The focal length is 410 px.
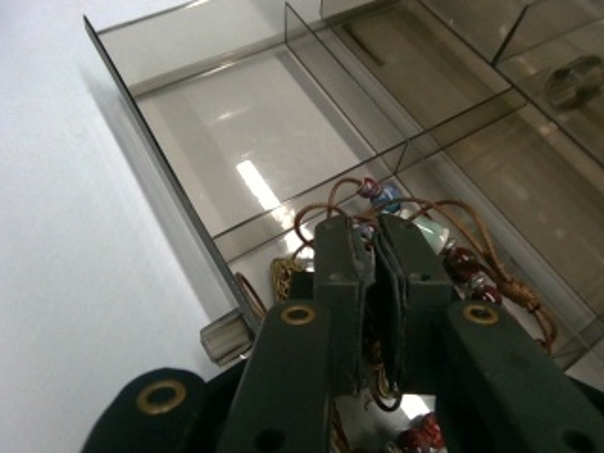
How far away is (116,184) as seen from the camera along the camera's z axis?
5.27 inches

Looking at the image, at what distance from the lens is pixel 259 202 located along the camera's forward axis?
13.3 cm

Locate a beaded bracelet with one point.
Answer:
(457, 259)

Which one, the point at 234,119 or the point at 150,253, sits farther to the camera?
the point at 234,119

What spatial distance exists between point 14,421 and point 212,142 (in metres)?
0.094

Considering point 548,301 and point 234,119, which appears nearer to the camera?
point 548,301

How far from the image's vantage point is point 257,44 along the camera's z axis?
0.166 m

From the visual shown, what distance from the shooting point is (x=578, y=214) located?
136 mm

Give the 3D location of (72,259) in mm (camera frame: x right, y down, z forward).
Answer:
(-65, 9, 121)

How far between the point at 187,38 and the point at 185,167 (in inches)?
2.33

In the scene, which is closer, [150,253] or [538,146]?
[150,253]

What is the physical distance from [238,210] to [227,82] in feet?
0.183

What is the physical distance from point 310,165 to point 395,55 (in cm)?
6.7

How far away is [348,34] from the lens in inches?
6.76

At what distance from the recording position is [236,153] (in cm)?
14.1

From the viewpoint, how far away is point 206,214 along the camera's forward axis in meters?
0.130

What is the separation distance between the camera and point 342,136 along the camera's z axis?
0.147 m

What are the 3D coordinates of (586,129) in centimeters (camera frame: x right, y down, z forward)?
(6.7, -2.3, 9.2)
